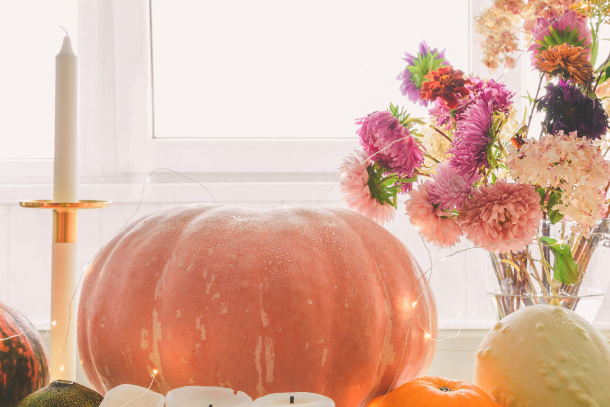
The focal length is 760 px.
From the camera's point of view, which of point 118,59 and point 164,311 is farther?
point 118,59

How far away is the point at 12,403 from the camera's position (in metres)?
0.91

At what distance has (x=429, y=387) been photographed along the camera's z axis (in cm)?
80

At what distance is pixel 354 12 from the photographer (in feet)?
4.53

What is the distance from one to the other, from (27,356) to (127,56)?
2.08ft

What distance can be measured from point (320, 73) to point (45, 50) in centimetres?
48

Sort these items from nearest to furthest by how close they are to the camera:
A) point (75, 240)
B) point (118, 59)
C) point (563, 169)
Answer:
1. point (563, 169)
2. point (75, 240)
3. point (118, 59)

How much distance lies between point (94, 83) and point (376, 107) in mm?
491

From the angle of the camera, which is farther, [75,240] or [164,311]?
[75,240]

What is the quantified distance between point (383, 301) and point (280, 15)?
2.33 ft

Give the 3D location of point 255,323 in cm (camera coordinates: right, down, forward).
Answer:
(-5, 12, 80)

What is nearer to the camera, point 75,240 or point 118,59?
point 75,240

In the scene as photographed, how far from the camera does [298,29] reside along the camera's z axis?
4.58 feet

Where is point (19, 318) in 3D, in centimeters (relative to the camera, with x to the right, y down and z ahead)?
(-33, 14, 99)

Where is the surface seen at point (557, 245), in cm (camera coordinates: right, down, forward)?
(31, 5, 90)

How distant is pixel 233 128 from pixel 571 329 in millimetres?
778

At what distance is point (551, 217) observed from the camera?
87cm

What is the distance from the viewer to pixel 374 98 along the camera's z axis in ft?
4.53

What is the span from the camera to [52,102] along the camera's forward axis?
146cm

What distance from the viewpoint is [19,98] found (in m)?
1.45

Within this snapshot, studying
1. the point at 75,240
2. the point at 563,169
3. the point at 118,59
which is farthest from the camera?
the point at 118,59

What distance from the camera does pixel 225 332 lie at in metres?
0.81

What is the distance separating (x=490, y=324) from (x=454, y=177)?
1.78 feet
